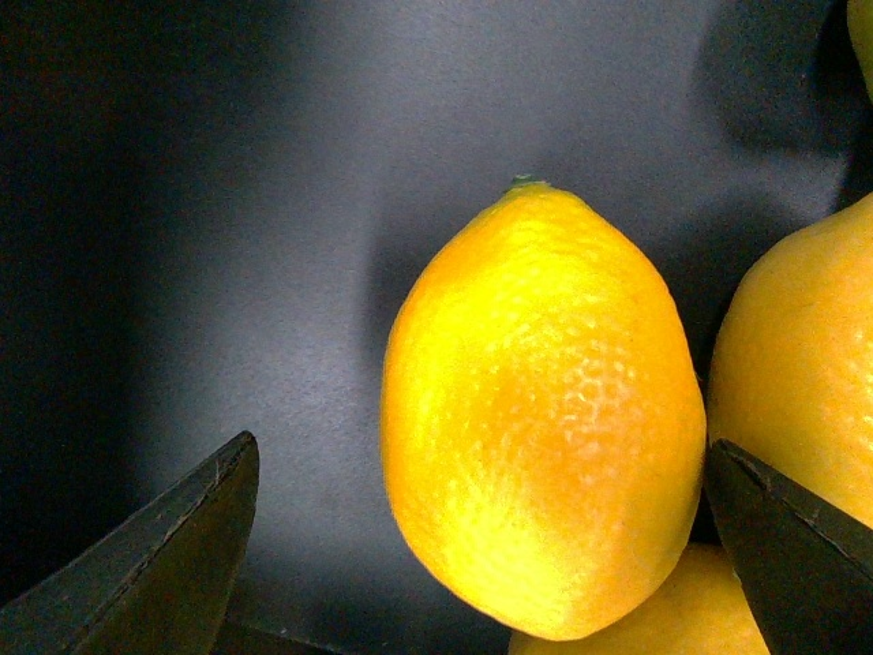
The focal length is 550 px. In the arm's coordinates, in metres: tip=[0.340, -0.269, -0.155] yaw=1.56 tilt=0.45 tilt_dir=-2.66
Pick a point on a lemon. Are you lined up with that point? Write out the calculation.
Lemon: pixel (546, 396)
Spot straight below the gripper: (479, 455)
Error right in the image ~ 0.012 m
Error up in the image ~ 0.016 m
Image right, in the arm's axes = (cos(yaw), sin(yaw)) = (cos(1.56), sin(1.56)) = (0.011, 1.000)
Image up, in the arm's axes = (-sin(yaw), cos(yaw)) = (-1.000, 0.011)
Move = error right * image right + error up * image up = 0.012 * (0.011, 1.000) + 0.016 * (-1.000, 0.011) = (-0.016, 0.012) m
Goal = tip + move = (0.340, -0.269) + (-0.016, 0.012) = (0.324, -0.257) m
Distance to move = sqrt((-0.016)**2 + 0.012**2) = 0.02000 m
Lined up (within 0.02 m)? 0.02000 >= 0.02, so no
